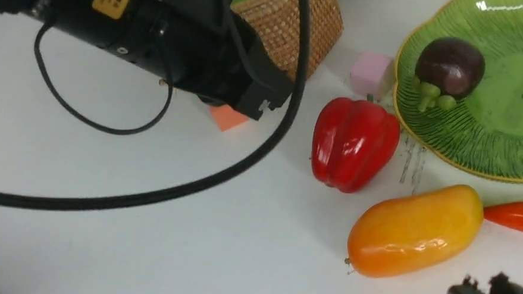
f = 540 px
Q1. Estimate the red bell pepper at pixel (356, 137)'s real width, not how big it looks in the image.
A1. 7.5 centimeters.

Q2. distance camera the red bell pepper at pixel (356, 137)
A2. 48.6 centimeters.

